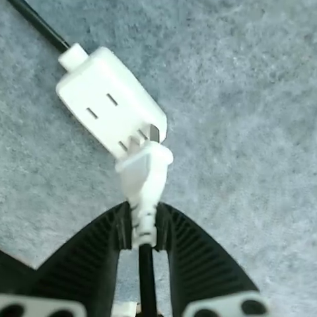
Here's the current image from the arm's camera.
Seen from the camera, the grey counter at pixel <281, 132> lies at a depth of 16.2 cm.
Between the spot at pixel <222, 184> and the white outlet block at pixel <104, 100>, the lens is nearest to the white outlet block at pixel <104, 100>.
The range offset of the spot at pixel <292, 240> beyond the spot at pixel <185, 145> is 3.8 cm.
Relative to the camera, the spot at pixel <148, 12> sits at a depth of 13.5 cm.
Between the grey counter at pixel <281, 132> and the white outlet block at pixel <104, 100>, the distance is 9.6 cm.
